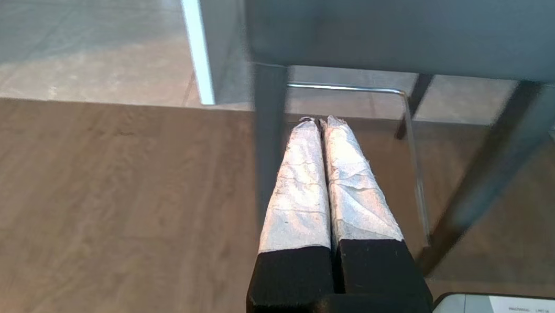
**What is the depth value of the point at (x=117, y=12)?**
140.0 centimetres

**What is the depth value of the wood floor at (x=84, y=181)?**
86.8 centimetres

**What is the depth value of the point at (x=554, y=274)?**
73.8 centimetres

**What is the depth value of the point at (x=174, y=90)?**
109.8 centimetres

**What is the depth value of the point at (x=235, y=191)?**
86.0 centimetres

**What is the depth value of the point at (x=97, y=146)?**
93.9 centimetres

